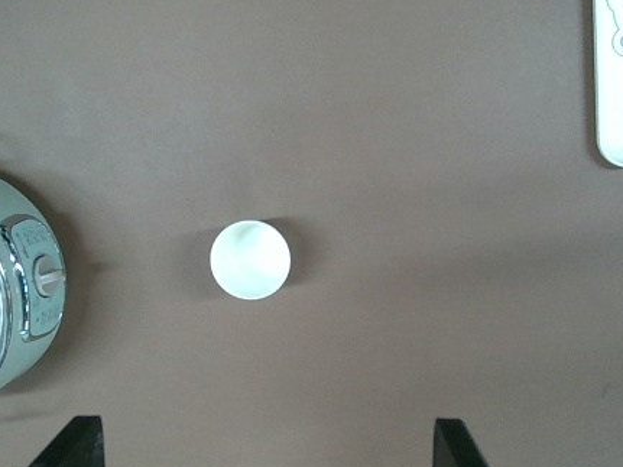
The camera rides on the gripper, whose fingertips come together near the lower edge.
Say how far the tool tip is from the round white cup at (249, 256).
Answer:
~45cm.
